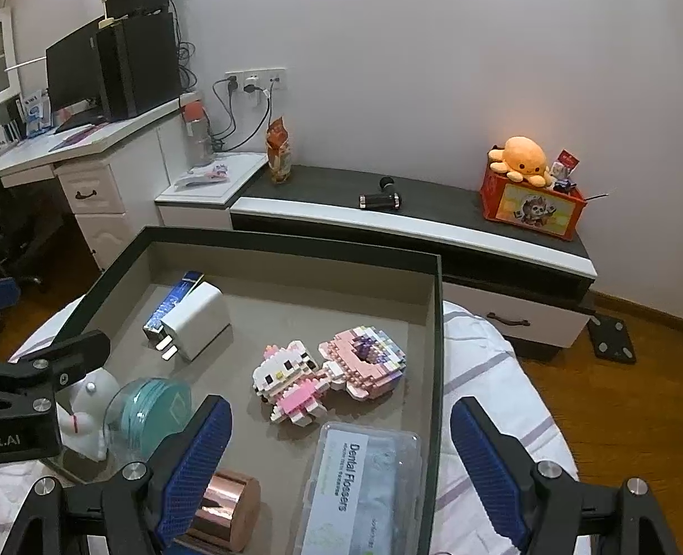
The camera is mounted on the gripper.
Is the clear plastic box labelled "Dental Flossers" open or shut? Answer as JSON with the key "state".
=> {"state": "shut"}
Please compute the straight-line distance between the dark-rimmed tray at column 437, row 403 and the pink-and-white brick cat at column 289, row 378. [m]
=> 0.09 metres.
Please tell me the depth of the copper cylinder at column 228, row 507 as seen from the camera. [m]
=> 0.13 metres.
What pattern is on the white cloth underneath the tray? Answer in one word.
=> Striped
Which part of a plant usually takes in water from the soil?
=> The roots
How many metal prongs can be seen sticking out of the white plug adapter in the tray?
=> Two prongs
